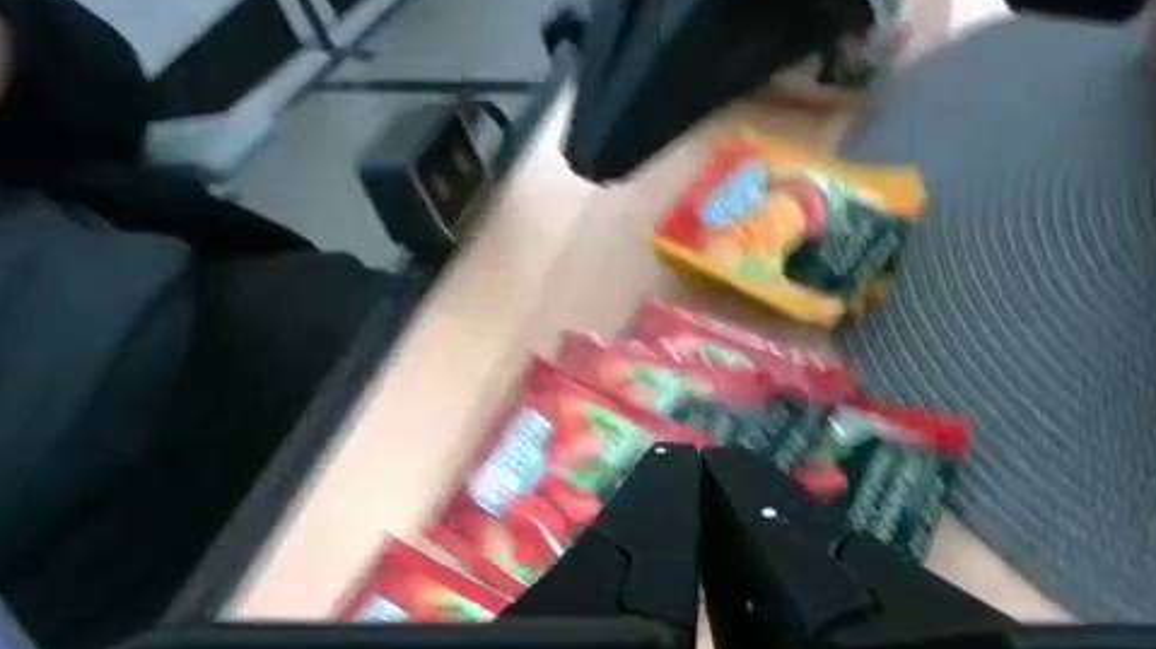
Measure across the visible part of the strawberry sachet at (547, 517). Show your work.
True span: about 6.5 cm
Edge pixels: (503, 590), (620, 401)
Apparent span = sqrt((620 - 503)^2 + (590 - 401)^2) = 222 px
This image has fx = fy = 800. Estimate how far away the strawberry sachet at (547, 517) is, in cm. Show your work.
Depth = focal length * true span / apparent span = 800 * 6.5 / 222 = 23.4 cm
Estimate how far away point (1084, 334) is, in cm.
24.6
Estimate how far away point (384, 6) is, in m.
2.700
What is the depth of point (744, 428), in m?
0.233
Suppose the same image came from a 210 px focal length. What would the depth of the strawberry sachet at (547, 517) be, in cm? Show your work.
Depth = focal length * true span / apparent span = 210 * 6.5 / 222 = 6.1 cm
